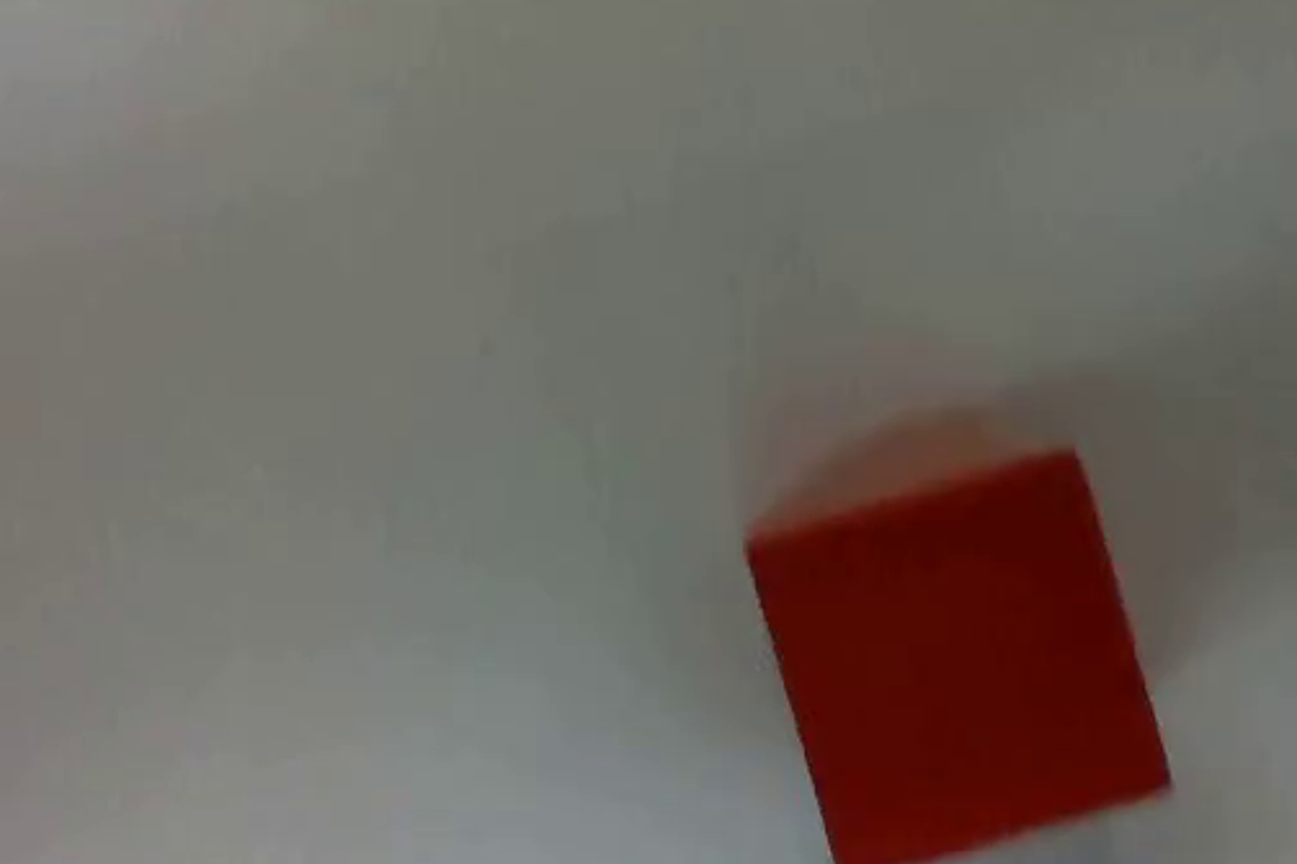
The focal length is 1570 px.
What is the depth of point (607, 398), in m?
0.255
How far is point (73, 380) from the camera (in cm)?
25.1
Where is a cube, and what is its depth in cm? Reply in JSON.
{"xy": [955, 666], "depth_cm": 20.4}
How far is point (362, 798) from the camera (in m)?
0.253
